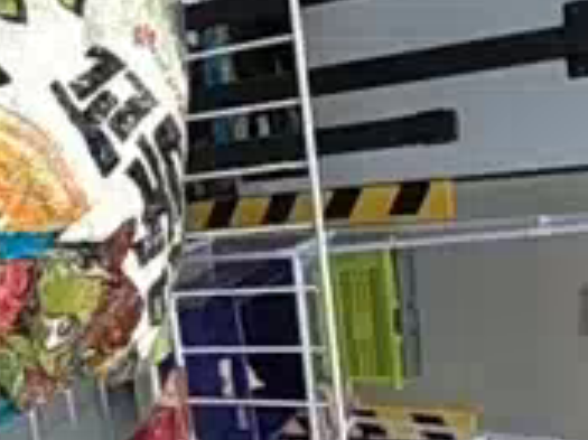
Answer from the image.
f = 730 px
Input: What depth would a depth sensor at the camera report for point x=425, y=65, in m?
Output: 1.19 m.
Input: Along the viewing direction, how far away is point x=421, y=381, in m?
Output: I'd estimate 2.07 m.
Input: Estimate depth: point x=478, y=418. (in m)
Output: Roughly 2.01 m.
